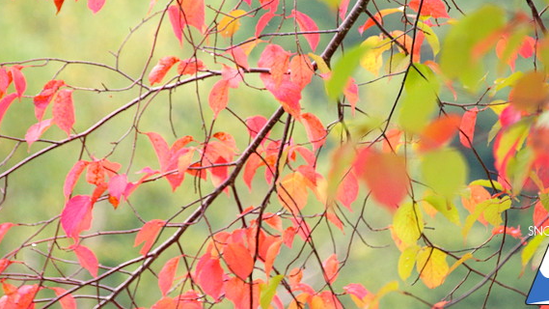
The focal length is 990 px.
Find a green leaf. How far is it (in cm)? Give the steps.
Position in the image: (466, 43)
Opposite edges: (452, 77), (488, 5)
Apparent size = √((488 − 452)² + (77 − 5)²) = 80 px
Actual size ≈ 6.3 cm
Distance from the camera = focal length × actual size ÷ apparent size = 990 × 6.3 ÷ 80 = 78.0 cm
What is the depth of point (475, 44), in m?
0.775
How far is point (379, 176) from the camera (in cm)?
80.2
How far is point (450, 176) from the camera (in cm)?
79.3
